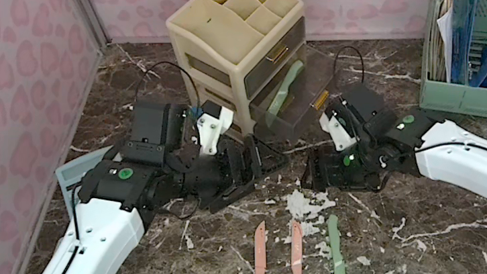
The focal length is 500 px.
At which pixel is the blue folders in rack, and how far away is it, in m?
(467, 6), 0.986 m
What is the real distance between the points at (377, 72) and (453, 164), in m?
0.600
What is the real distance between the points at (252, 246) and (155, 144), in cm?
38.2
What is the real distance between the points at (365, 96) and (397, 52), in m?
0.537
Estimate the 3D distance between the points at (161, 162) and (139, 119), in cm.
5.7
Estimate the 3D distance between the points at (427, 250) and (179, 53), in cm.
57.1
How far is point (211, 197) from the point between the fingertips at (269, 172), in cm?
10.5
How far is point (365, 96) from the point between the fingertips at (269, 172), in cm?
19.3
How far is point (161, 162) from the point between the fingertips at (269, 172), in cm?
20.0
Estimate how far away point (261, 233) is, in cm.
91.9
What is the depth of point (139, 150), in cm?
60.5
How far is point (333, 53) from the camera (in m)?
1.215
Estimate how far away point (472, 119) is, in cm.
108.2
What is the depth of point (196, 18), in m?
0.911
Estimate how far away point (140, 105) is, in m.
0.607
